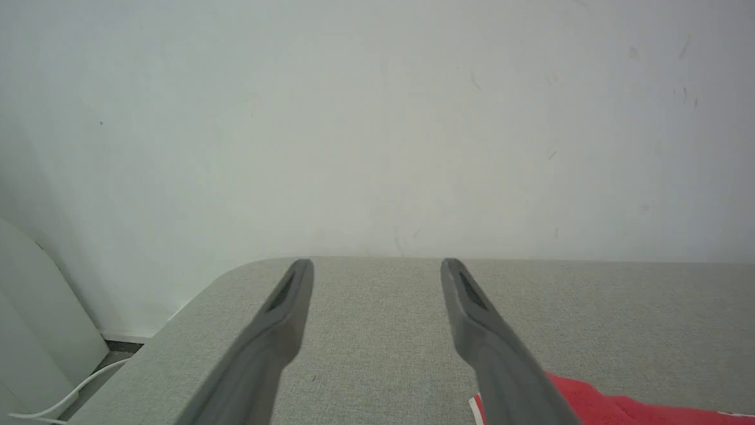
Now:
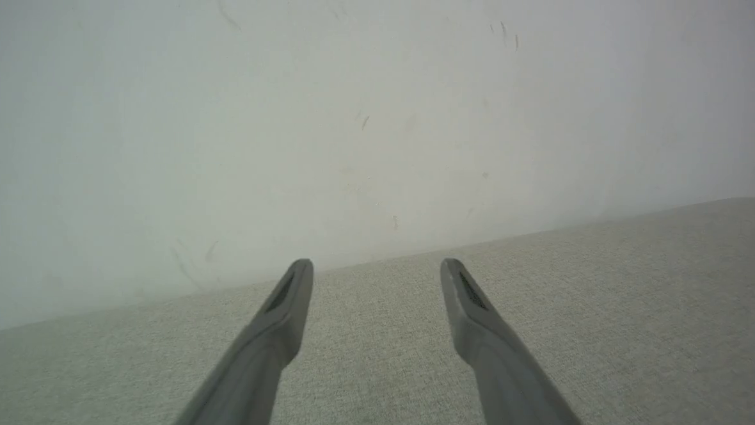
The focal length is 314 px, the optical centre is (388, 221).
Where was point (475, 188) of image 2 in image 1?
[630, 218]
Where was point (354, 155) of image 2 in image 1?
[535, 179]
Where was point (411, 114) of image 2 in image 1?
[587, 154]
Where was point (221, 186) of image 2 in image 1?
[438, 189]
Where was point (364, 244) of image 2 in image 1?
[524, 247]
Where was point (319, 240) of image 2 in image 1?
[492, 238]
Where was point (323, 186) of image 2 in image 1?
[506, 198]
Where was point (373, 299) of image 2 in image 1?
[546, 283]
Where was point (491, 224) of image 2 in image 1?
[638, 251]
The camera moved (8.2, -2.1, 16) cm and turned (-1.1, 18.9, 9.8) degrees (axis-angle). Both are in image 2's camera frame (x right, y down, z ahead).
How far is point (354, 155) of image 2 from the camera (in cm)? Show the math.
Same point in image 1: (535, 179)
Lens distortion: small
Without the rotation = (535, 179) rotated by (1.1, -18.9, -9.8) degrees = (414, 163)
Shift in x = 414 - 354 = 60 px
Pixels from centre = 414 - 388 = 26 px
Depth = (focal length × move right - pixels from centre × move ahead) / shift = (314 × 8.2 - 26 × 16) / 60 = (2574.8 - 416) / 60 = 2158.8 / 60 = 36.0 cm
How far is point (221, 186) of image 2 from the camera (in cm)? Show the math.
Same point in image 1: (438, 189)
Lens distortion: small
Without the rotation = (438, 189) rotated by (1.1, -18.9, -9.8) degrees = (327, 184)
Shift in x = 327 - 221 = 106 px
Pixels from centre = 327 - 388 = -61 px
Depth = (focal length × move right - pixels from centre × move ahead) / shift = (314 × 8.2 - (-61) × 16) / 106 = (2574.8 - (-976)) / 106 = 3550.8 / 106 = 33.5 cm
